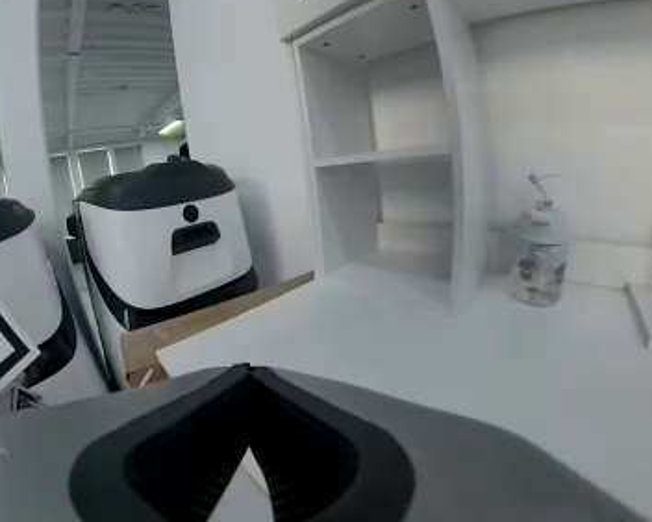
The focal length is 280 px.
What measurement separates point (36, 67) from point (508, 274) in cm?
184.9

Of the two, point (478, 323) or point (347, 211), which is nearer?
point (478, 323)

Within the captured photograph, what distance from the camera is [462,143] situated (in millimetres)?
355

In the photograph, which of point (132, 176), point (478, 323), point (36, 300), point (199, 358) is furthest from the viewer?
point (132, 176)

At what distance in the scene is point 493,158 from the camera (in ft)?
1.691

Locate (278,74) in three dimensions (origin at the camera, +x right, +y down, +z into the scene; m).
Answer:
(-0.125, -0.588, 0.767)

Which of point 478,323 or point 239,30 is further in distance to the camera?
point 239,30

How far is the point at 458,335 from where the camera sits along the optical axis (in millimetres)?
393

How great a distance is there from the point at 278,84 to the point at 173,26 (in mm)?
1014

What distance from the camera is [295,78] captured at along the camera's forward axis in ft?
1.532

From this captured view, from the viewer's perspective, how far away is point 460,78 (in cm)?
34.6

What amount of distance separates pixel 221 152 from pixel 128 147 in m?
4.260

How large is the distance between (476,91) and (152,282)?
0.842 m

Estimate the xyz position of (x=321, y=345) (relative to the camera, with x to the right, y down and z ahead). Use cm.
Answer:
(-0.4, 11.9, 39.6)

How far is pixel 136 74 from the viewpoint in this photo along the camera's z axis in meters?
2.304

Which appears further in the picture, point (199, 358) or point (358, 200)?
point (358, 200)

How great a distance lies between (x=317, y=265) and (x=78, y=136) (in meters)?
5.101

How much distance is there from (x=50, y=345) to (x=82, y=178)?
479.6 centimetres

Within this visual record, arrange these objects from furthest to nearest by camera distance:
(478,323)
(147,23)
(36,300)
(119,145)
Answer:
(119,145)
(147,23)
(36,300)
(478,323)

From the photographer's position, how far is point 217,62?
930 millimetres

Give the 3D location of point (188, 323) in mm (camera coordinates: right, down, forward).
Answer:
(-313, 151, 591)

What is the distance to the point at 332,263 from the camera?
23.82 inches

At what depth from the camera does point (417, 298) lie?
0.495 metres
